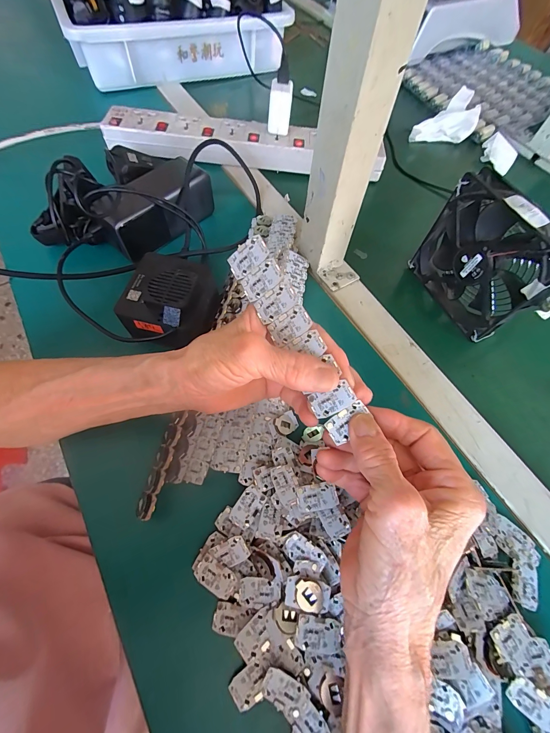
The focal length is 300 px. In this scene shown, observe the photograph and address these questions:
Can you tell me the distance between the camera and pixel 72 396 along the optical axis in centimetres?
22.2

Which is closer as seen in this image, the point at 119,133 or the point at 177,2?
the point at 119,133

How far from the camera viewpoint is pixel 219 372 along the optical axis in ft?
0.603

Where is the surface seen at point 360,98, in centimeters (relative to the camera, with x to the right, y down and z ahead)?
(5.8, -18.2, 20.5)

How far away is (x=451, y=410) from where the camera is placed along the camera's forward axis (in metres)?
0.288

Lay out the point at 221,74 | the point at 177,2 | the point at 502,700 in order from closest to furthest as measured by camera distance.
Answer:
the point at 502,700
the point at 177,2
the point at 221,74

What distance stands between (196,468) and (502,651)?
23.8 cm

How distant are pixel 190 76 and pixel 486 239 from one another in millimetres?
603

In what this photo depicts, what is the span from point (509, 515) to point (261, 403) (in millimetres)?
224

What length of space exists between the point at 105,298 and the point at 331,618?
15.44 inches

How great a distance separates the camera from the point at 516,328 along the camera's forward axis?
1.203 feet

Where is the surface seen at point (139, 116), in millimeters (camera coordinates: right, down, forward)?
(-189, -350, 423)

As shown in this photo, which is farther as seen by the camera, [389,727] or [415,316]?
[415,316]

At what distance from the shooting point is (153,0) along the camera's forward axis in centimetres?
45.1

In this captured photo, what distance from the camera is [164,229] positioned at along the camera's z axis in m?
0.358

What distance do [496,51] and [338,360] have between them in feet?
2.737

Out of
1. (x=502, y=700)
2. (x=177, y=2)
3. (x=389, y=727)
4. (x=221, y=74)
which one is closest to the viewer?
(x=389, y=727)

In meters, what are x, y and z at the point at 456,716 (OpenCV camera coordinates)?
(0.109, 0.211, 0.182)

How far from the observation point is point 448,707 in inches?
7.23

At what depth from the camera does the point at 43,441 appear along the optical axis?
24.4 cm

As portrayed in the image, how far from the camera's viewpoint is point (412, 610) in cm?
13.4

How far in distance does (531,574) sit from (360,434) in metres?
0.189

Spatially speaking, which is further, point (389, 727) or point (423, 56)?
point (423, 56)
